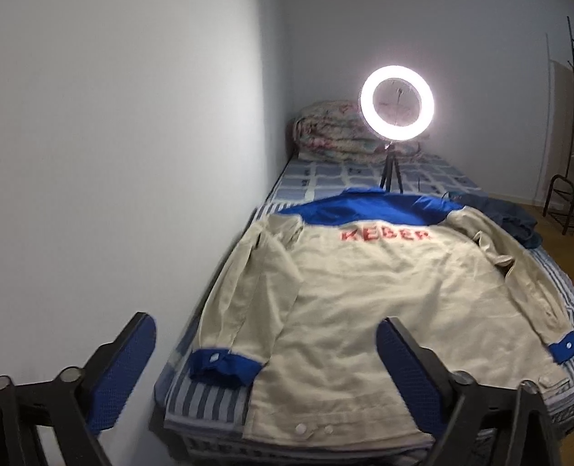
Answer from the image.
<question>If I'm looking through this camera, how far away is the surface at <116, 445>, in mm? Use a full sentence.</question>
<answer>The camera is separated from the surface at <116, 445> by 247 millimetres.</answer>
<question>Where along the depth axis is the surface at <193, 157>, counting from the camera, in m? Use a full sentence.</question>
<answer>The surface at <193, 157> is at a depth of 0.482 metres.</answer>
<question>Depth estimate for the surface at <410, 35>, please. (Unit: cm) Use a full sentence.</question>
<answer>In this image, the depth of the surface at <410, 35> is roughly 132.4 centimetres.</answer>
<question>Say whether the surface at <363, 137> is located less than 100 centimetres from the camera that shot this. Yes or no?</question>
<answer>no</answer>
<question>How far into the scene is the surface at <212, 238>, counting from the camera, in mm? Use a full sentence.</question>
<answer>The range from the camera to the surface at <212, 238> is 580 millimetres.</answer>
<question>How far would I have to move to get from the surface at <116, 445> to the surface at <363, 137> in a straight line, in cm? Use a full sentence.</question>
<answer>The distance of the surface at <116, 445> from the surface at <363, 137> is about 159.1 centimetres.</answer>
